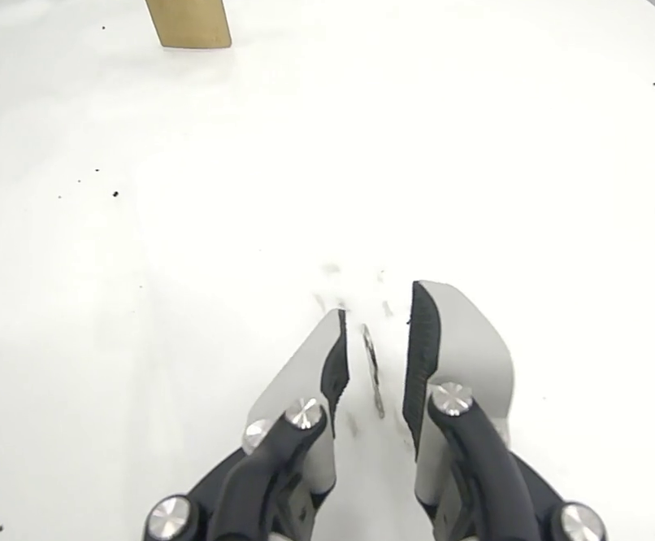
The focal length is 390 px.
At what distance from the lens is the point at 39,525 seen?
12.7 cm

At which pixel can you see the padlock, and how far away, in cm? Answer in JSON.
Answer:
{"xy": [186, 2], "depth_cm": 25.0}

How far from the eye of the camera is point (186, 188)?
0.21 m

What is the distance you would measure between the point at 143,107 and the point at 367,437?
0.22 metres

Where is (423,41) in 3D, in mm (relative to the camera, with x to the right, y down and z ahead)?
(68, -157, 275)

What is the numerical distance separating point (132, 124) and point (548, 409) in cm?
25.8

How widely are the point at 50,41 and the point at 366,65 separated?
0.22 meters

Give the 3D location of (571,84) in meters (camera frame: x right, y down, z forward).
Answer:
(0.162, -0.123, 0.251)

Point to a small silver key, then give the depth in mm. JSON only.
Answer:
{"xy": [374, 372], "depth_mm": 150}

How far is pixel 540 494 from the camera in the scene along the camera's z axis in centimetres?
6.6

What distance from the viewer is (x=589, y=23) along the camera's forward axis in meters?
0.29

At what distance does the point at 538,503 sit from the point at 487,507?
14mm

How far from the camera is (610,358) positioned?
0.15 meters

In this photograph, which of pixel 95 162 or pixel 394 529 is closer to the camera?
pixel 394 529

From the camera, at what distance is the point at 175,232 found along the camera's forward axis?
0.628ft

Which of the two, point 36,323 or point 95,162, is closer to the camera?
point 36,323

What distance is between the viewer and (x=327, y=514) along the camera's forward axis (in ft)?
0.41

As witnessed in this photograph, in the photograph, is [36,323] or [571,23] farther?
[571,23]

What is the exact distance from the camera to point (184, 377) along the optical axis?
153mm
